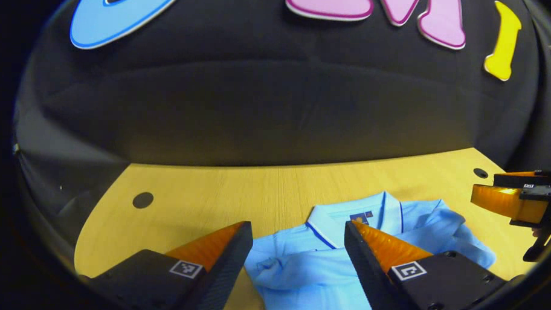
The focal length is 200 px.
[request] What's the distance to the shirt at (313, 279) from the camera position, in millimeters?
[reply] Around 199 millimeters
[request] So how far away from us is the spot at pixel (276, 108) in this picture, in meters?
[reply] Around 0.288 meters
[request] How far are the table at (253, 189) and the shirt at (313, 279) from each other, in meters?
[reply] Around 0.225 meters
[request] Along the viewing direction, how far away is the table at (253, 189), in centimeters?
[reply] Around 37.8 centimeters
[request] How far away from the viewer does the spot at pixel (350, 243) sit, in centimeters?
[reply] Around 12.0 centimeters
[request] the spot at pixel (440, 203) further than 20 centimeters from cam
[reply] Yes
